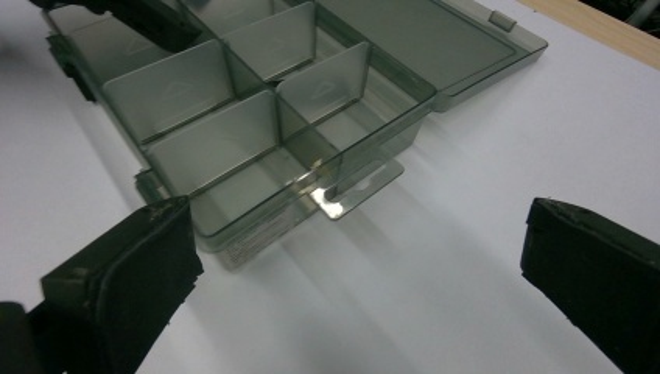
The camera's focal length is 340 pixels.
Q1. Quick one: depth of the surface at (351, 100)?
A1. about 21.1 centimetres

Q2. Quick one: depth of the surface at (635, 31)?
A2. about 31.7 centimetres

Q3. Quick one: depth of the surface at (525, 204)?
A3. about 18.2 centimetres

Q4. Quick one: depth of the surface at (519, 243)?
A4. about 17.0 centimetres

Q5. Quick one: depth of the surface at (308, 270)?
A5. about 15.7 centimetres

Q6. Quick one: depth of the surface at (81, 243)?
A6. about 15.8 centimetres

